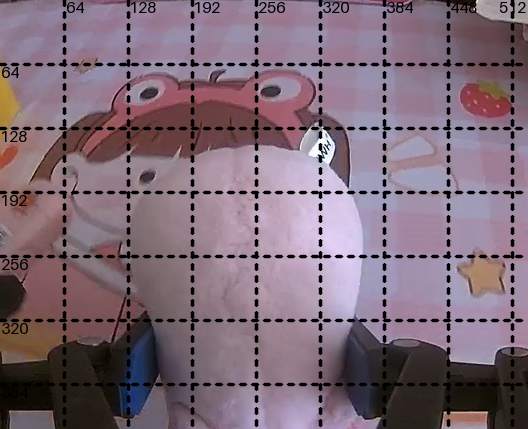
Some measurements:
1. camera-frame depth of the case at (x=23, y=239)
166 millimeters
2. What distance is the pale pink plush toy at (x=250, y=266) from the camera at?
117 millimeters
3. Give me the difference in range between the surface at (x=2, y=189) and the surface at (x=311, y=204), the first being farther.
167 millimeters
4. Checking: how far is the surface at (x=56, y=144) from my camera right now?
319 millimeters
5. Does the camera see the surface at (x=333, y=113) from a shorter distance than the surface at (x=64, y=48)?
yes
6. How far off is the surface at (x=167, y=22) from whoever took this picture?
410 millimeters
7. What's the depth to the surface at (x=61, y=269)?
253 millimeters
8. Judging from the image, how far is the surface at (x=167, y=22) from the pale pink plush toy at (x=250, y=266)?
353 millimeters
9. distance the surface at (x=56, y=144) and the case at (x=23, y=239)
172 millimeters
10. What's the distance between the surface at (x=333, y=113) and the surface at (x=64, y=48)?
256 millimeters
